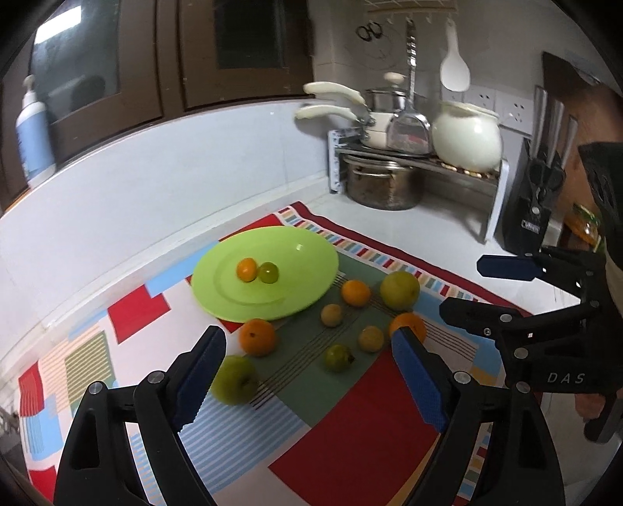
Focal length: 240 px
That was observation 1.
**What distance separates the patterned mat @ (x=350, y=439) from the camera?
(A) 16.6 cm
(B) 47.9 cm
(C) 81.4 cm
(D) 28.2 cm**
(A) 16.6 cm

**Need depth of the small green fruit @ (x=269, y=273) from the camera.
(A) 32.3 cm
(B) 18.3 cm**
(A) 32.3 cm

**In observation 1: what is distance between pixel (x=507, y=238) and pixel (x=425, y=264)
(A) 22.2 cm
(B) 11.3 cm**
(A) 22.2 cm

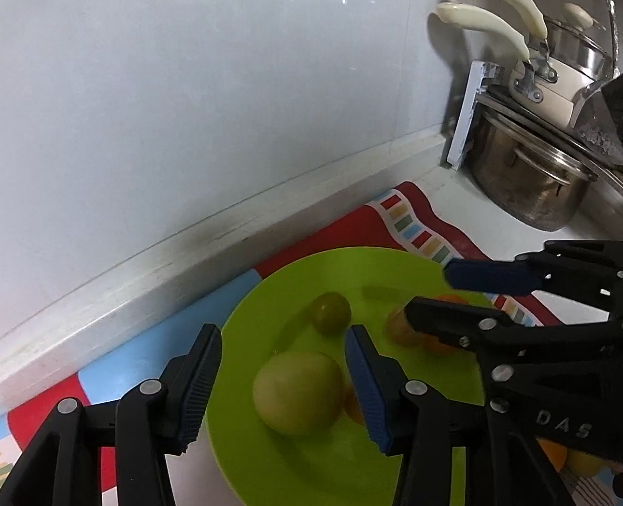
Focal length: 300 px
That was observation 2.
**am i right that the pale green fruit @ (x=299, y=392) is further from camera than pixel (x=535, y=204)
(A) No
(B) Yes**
(A) No

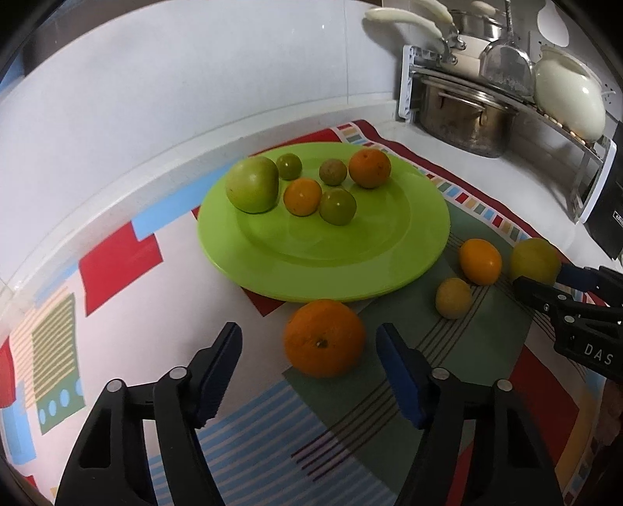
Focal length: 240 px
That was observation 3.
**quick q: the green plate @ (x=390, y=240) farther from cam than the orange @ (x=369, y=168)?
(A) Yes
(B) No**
(B) No

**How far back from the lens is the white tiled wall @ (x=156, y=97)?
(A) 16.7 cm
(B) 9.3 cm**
(A) 16.7 cm

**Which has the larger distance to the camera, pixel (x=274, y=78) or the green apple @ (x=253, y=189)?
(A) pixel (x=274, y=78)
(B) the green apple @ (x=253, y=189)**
(A) pixel (x=274, y=78)

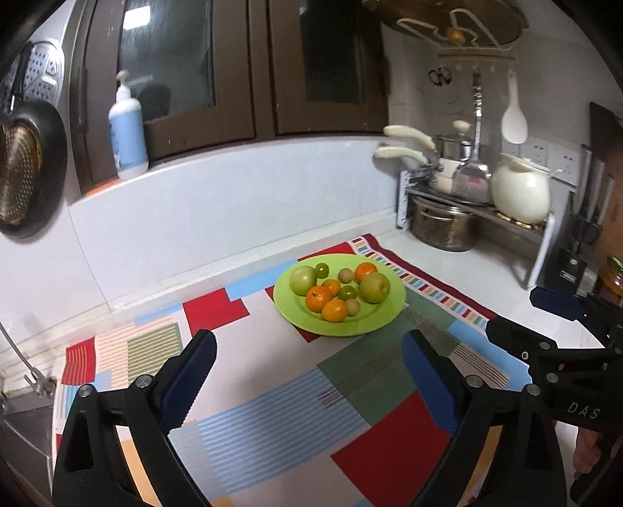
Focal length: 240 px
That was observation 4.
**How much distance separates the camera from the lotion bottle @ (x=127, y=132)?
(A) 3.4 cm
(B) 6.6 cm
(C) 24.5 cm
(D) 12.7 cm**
(C) 24.5 cm

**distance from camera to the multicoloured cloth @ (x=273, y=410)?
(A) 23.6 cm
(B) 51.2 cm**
(A) 23.6 cm

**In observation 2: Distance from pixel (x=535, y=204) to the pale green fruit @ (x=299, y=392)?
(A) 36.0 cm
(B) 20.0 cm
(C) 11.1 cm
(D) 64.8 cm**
(A) 36.0 cm

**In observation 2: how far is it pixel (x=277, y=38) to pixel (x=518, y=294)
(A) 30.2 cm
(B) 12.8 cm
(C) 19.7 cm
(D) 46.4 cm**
(C) 19.7 cm

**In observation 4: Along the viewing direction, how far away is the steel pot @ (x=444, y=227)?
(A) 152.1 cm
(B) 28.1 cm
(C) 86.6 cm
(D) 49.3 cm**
(D) 49.3 cm

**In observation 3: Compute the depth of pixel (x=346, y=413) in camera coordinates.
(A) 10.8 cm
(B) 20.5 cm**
(A) 10.8 cm

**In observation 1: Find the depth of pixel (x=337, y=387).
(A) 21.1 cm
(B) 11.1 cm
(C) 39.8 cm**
(A) 21.1 cm

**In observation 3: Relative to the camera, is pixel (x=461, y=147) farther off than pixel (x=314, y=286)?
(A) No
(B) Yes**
(B) Yes

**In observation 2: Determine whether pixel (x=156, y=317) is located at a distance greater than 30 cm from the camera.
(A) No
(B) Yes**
(A) No

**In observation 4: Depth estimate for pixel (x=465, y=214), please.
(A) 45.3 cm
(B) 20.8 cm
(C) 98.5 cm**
(A) 45.3 cm

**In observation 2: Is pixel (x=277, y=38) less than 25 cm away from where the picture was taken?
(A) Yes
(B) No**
(A) Yes

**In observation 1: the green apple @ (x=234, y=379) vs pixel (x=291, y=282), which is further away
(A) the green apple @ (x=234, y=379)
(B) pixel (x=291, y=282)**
(B) pixel (x=291, y=282)

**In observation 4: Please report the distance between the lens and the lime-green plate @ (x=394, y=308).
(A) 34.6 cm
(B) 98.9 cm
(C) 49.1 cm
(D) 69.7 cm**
(A) 34.6 cm

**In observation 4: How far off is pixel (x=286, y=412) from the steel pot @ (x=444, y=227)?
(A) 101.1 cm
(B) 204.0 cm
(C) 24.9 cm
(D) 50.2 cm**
(D) 50.2 cm

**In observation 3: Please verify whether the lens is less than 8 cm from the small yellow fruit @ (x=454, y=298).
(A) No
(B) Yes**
(A) No

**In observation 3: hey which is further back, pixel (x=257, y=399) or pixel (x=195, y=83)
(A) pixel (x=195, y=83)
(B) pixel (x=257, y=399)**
(A) pixel (x=195, y=83)

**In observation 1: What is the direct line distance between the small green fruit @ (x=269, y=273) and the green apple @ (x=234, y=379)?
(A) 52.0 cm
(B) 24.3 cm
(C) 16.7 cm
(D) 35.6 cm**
(C) 16.7 cm

